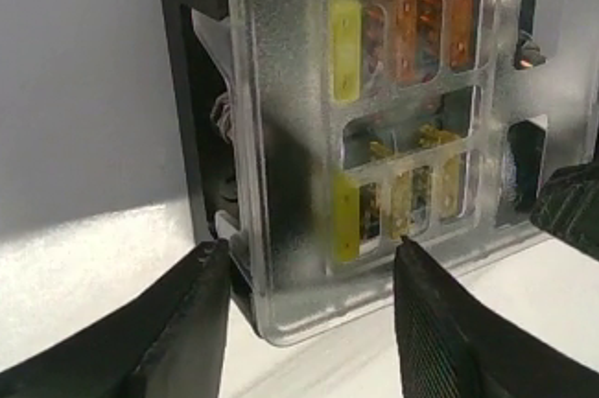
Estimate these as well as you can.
What's the sideways correction so the jaws line up with the thin yellow fuse at (x=341, y=6), in millimetres? 11 mm to the right
Approach-axis distance from fingertips to the thin yellow fuse at (x=341, y=6), please. I need it in millimetres. 15 mm
